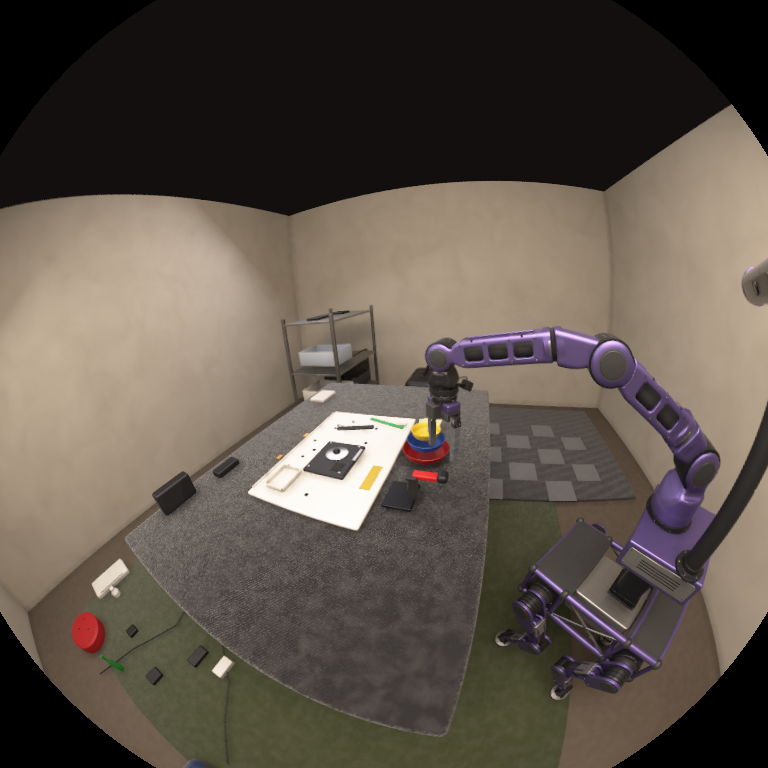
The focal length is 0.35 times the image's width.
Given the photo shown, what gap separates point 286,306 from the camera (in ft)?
10.83

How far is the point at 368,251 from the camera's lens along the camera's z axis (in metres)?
2.93

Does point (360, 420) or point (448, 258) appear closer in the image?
point (360, 420)

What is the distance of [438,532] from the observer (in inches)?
26.83

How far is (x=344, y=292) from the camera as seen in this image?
10.545 feet

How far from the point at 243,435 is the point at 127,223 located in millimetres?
2465

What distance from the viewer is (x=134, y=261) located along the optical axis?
132.8cm

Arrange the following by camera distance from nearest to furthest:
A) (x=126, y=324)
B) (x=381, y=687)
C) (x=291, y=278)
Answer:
(x=381, y=687) → (x=126, y=324) → (x=291, y=278)

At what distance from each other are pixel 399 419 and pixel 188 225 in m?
2.56

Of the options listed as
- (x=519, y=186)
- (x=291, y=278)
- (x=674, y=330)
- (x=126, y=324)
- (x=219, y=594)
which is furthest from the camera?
(x=291, y=278)

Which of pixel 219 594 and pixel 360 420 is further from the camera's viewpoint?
pixel 360 420

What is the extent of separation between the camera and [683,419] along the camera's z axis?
0.912 ft

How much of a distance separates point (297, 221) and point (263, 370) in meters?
2.06

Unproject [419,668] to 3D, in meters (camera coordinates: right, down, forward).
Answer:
(0.071, 0.566, 0.316)

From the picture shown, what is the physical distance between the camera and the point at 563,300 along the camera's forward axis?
7.819ft

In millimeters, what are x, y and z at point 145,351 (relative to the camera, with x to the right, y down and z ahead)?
(-1943, -265, 1575)

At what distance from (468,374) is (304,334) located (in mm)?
2261

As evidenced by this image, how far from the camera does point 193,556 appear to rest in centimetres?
56.0

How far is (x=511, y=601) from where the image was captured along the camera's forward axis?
2.982 ft

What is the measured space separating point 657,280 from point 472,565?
8.143 ft

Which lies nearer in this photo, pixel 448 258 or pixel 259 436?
pixel 259 436

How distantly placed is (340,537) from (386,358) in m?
2.76

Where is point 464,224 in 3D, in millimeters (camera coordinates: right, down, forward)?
(871, -1726, 2471)
